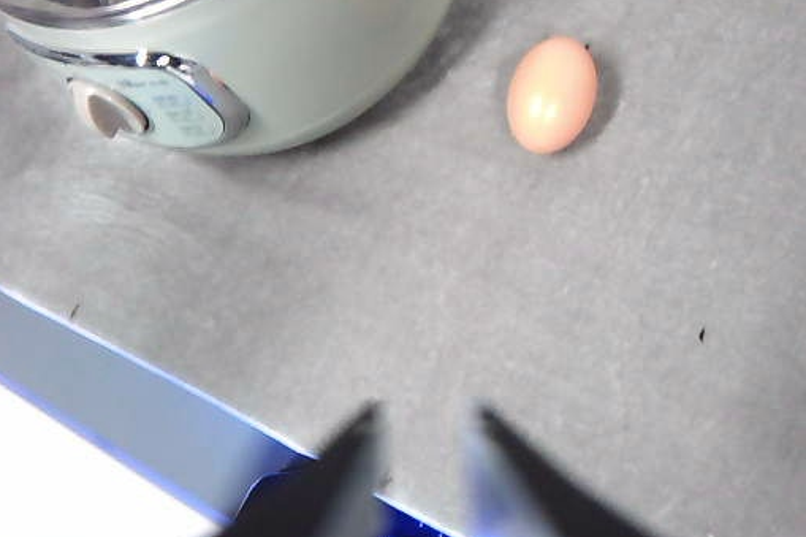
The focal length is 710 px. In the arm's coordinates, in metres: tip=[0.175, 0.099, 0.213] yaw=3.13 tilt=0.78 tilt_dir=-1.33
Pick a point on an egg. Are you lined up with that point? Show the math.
Egg: pixel (553, 84)
Going straight down, the gripper lands at: (535, 501)
Gap right in the image ≈ 0.023 m
Gap up in the image ≈ 0.188 m
Image right, in the arm's axes = (cos(yaw), sin(yaw)) = (cos(3.13), sin(3.13)) = (-1.000, 0.012)
Image up, in the arm's axes = (-sin(yaw), cos(yaw)) = (-0.012, -1.000)
Move = gap right × image right + gap up × image up = 0.023 × (-1.000, 0.012) + 0.188 × (-0.012, -1.000) = (-0.025, -0.188) m
Target = tip + move = (0.175, 0.099) + (-0.025, -0.188) = (0.150, -0.089) m
Length of the move = √((-0.025)² + (-0.188)²) = 0.190 m
Lined up (within 0.02 m)? 0.190 ≥ 0.02, so no
